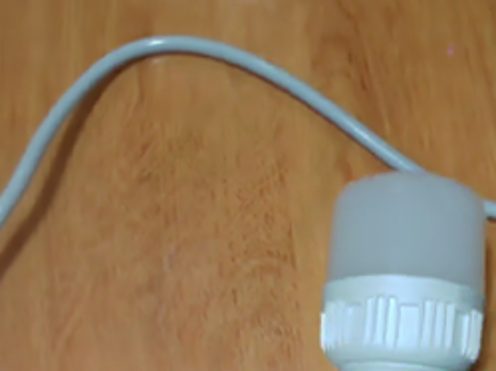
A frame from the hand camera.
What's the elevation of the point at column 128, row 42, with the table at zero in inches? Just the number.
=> 0.0
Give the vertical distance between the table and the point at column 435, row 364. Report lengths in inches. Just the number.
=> 3.4
